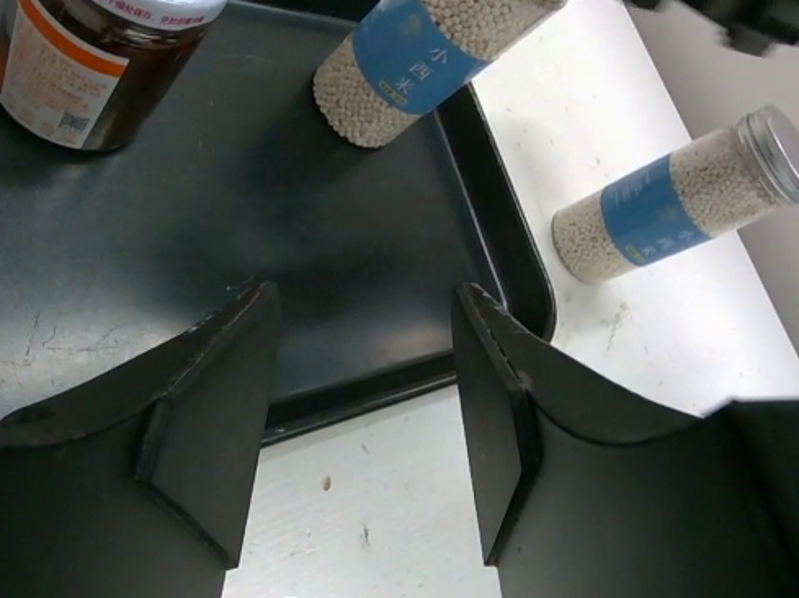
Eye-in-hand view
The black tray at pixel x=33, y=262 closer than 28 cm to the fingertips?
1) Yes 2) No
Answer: 1) Yes
